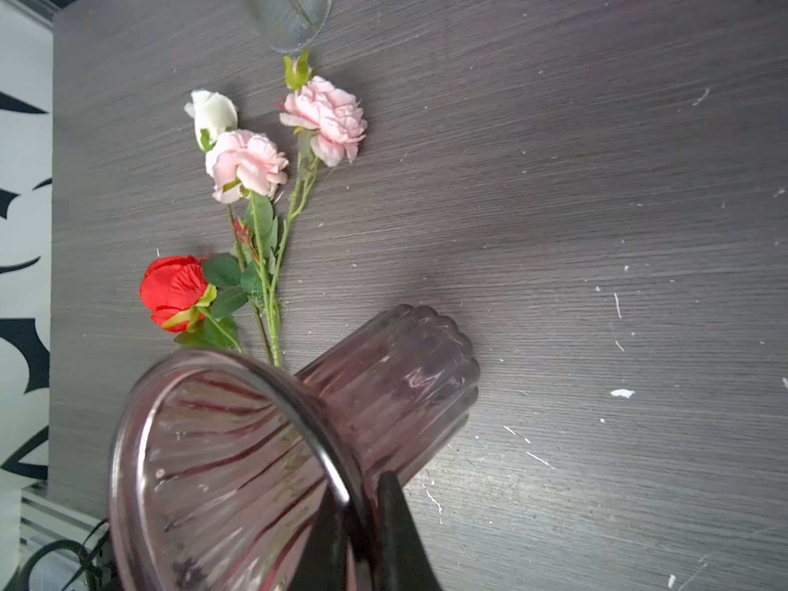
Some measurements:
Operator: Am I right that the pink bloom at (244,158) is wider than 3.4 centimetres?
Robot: yes
